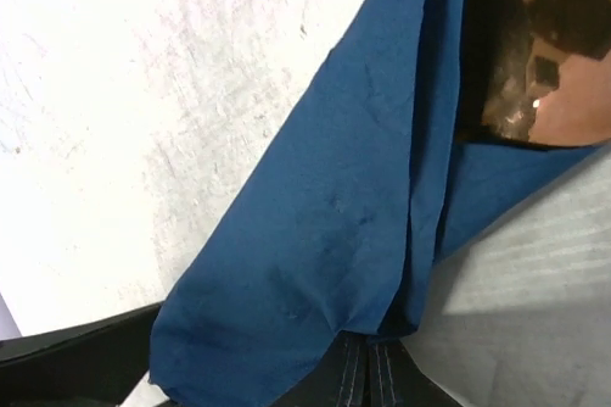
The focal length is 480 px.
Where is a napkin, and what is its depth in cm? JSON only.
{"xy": [363, 194], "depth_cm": 12.2}
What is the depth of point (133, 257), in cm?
27.1
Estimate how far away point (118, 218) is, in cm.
26.3
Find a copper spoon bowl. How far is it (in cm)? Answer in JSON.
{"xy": [571, 63], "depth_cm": 8.4}
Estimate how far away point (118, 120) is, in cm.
22.0
